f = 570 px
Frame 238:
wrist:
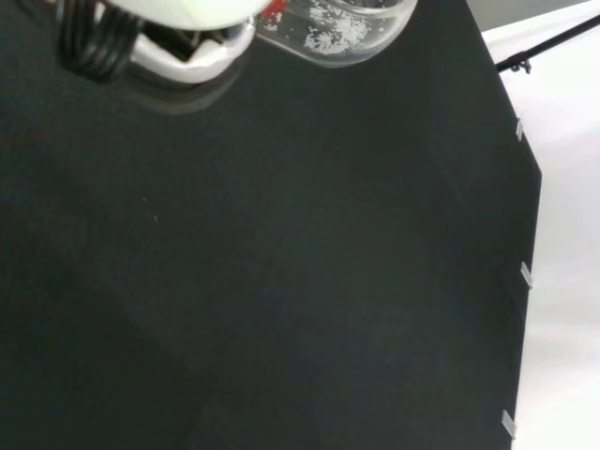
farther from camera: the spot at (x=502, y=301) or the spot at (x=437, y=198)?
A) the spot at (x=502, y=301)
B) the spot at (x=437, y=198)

A

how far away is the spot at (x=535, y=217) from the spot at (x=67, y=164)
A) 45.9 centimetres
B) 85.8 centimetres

B

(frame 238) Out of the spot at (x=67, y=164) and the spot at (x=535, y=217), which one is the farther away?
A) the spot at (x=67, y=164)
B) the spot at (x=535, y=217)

B

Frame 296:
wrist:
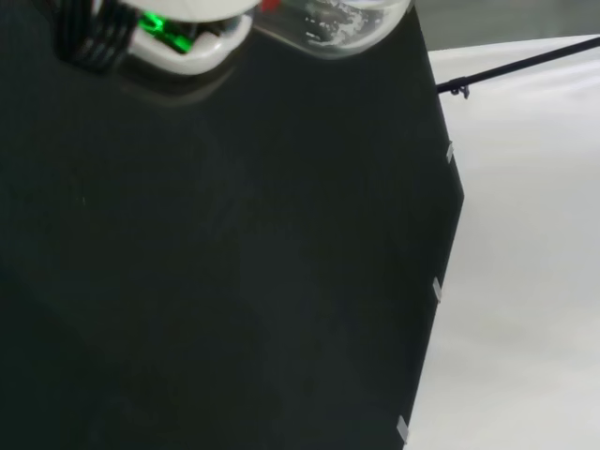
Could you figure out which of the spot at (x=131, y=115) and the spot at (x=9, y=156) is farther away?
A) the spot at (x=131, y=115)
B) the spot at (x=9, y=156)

A

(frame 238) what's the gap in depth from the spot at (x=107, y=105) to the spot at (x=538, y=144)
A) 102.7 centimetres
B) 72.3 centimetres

B

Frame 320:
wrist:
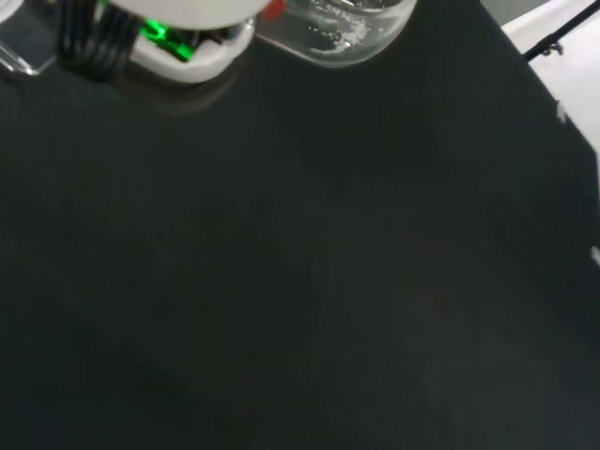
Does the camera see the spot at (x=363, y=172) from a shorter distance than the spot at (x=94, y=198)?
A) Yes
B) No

B

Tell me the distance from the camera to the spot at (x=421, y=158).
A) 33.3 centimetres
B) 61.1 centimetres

B

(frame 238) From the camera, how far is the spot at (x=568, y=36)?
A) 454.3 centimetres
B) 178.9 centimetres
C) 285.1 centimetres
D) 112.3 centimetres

D

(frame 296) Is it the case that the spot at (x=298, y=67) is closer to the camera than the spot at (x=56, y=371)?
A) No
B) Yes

A

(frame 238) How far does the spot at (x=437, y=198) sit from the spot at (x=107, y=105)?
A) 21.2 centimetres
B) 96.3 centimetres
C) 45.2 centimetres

C

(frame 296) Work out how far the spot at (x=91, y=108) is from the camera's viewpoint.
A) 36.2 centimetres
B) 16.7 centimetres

A

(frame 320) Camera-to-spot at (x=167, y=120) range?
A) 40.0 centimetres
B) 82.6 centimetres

A

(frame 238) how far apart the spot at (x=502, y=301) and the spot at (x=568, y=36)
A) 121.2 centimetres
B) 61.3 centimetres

B

